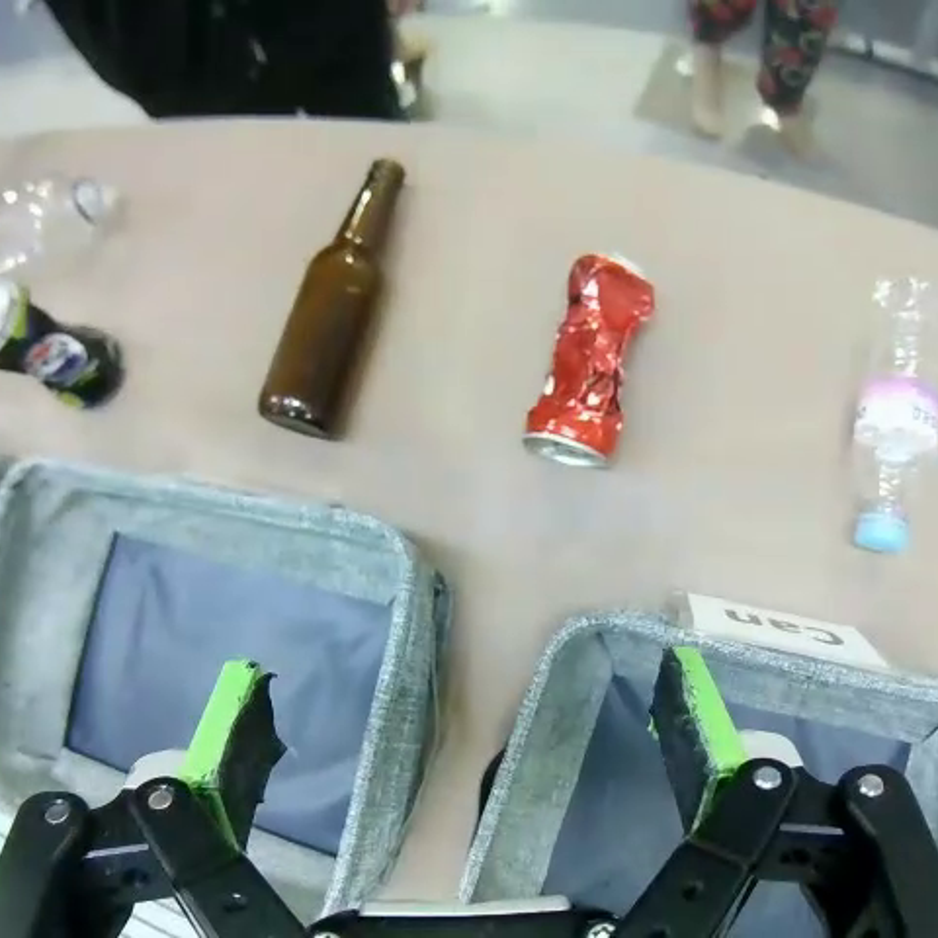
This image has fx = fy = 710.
Prompt: To place the brown bottle near [331, 315] at the red can near [591, 360], which direction across the image would it travel, left or right?
Response: right

Prompt: Could you check if the black can near [40, 342] is to the left or right of the red can near [591, 360] in this image?
Response: left

Prompt: Is the brown bottle near [331, 315] narrow enough to grasp if the fingers open to 9.3 centimetres? True or false?
Response: True

